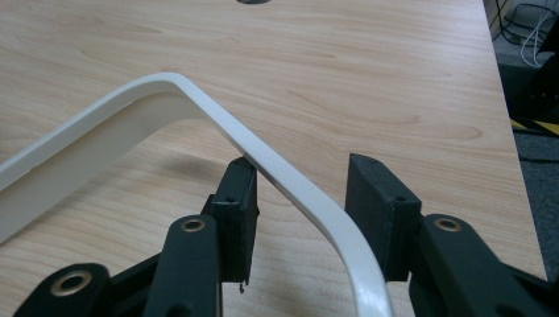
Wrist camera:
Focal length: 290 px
Find the depth of point [218, 50]. Answer in cm. A rough figure will do. Return JSON.
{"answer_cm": 27}

How far does the camera sit from the white bar near [132, 99] in cm? A rough figure will do. Return JSON.
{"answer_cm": 16}

point [37, 209] further from lens than point [241, 208]
Return JSON.
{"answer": true}

Distance of point [463, 69] from the lens in cm? A rough figure will do. Return JSON.
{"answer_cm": 24}

